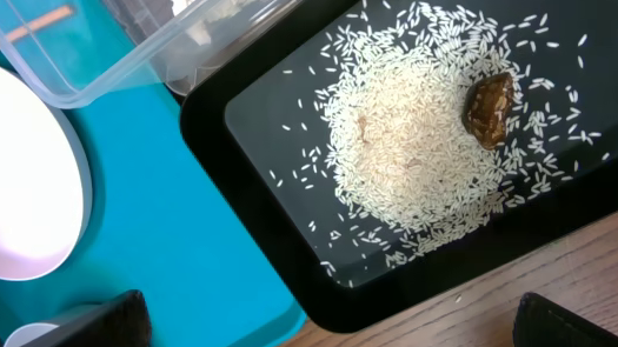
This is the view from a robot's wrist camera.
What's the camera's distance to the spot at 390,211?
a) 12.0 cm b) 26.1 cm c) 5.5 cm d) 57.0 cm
b
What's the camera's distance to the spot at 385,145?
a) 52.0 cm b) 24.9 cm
b
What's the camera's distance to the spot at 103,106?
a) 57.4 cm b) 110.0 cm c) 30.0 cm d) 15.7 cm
c
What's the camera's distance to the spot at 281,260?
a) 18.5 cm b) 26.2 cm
b
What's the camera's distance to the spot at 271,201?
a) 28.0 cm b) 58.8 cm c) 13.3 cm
a
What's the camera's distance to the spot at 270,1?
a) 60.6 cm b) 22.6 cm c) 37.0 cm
b
